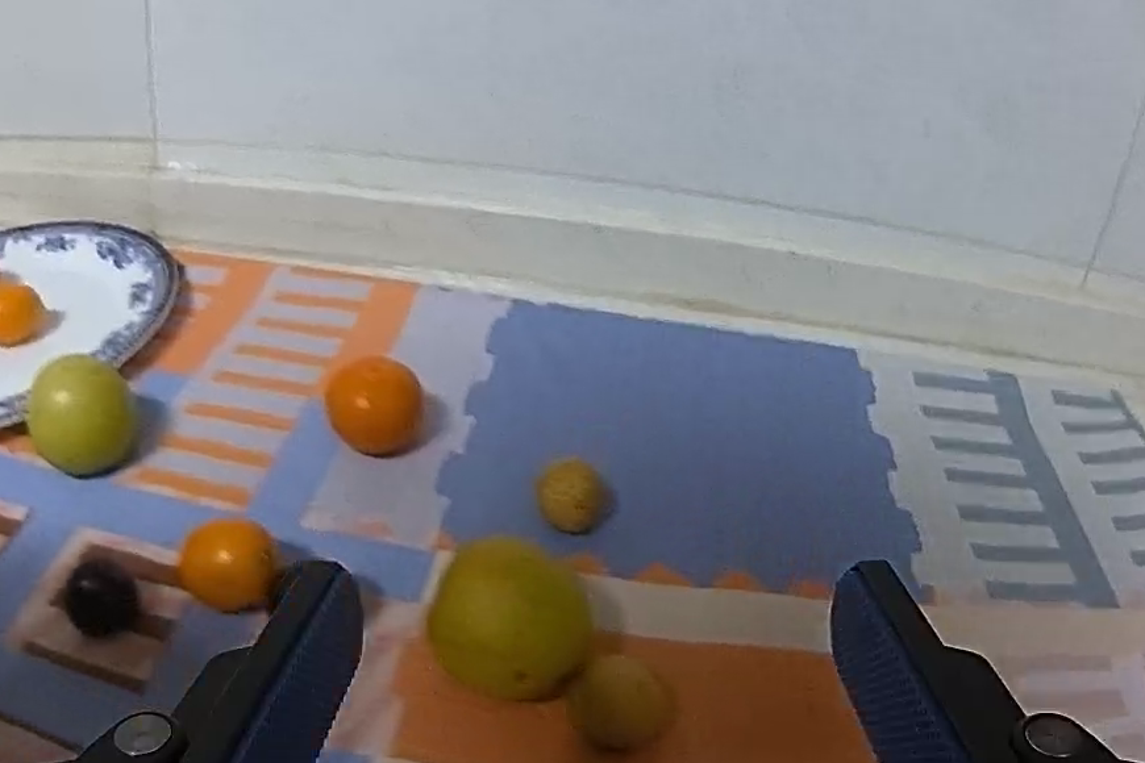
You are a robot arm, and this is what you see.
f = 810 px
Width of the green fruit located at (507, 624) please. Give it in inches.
1.9
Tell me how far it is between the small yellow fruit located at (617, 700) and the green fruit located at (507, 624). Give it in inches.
1.5
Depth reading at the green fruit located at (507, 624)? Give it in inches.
8.4
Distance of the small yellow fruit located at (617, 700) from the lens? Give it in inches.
8.4
